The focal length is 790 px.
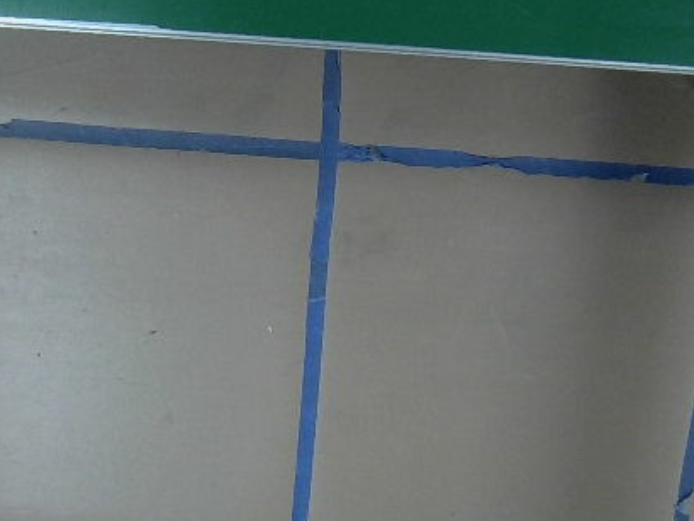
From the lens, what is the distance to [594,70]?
45.2cm

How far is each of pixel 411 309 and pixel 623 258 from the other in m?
0.127

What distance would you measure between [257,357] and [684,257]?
0.258 m

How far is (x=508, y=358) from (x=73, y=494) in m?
0.274

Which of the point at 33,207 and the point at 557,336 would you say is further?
the point at 557,336

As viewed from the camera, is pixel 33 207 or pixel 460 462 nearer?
pixel 33 207

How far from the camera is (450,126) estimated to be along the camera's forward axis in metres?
0.451

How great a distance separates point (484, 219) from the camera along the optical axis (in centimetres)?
45.9

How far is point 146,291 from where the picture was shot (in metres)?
0.451

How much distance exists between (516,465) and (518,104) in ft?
0.705

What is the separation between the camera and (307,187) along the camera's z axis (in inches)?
17.71

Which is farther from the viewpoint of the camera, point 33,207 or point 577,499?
point 577,499

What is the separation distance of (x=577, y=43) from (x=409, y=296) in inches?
6.45

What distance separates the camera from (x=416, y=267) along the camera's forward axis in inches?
18.13

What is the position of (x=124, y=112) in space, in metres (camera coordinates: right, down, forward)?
(-0.122, -0.081, 0.437)

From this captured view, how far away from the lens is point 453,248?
0.460 m

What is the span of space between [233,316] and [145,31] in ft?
0.549

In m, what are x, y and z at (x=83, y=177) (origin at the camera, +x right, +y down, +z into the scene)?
(-0.147, -0.046, 0.440)

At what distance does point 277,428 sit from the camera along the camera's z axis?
0.467 meters

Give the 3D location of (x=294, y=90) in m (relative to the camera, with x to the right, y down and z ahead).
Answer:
(-0.029, -0.093, 0.442)

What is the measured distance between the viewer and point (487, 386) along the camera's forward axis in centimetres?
47.3
